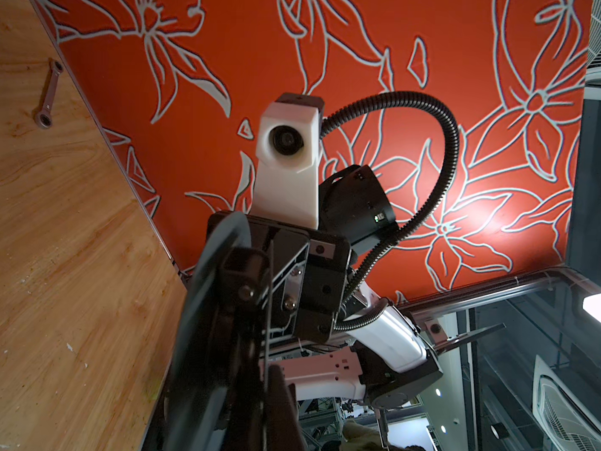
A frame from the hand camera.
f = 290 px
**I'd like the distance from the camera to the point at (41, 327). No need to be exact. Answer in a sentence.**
The depth of the point at (41, 327) is 30 centimetres.

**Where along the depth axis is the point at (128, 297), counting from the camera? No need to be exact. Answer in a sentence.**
From where the picture was taken, the point at (128, 297) is about 46 centimetres away.

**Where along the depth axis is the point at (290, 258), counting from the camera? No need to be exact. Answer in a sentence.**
The depth of the point at (290, 258) is 19 centimetres.

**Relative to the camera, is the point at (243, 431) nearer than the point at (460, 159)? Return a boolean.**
True

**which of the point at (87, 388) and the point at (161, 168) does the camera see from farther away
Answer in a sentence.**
Comparing the point at (161, 168) and the point at (87, 388), the more distant object is the point at (161, 168).

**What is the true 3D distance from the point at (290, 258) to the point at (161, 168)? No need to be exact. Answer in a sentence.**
From the point at (290, 258) to the point at (161, 168) it is 56 centimetres.

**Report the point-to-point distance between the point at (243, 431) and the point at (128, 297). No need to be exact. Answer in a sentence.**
Going straight from the point at (243, 431) to the point at (128, 297) covers 48 centimetres.

